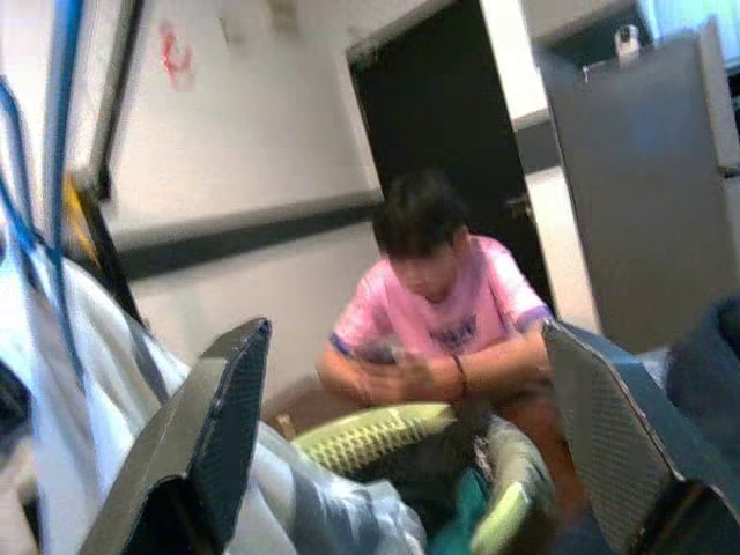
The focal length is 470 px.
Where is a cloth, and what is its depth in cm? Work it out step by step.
Pixel: (491, 303)
Endpoints: (334, 330), (525, 280)
Span in the image = √((525 - 334)² + (330 - 280)²) = 197 px
Real span ≈ 40.4 cm
Distance = focal length · real span / span in the image = 470 · 40.4 / 197 = 96.4 cm
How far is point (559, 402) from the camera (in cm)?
10.5
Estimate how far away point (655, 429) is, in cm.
7.2
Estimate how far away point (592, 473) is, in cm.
8.6
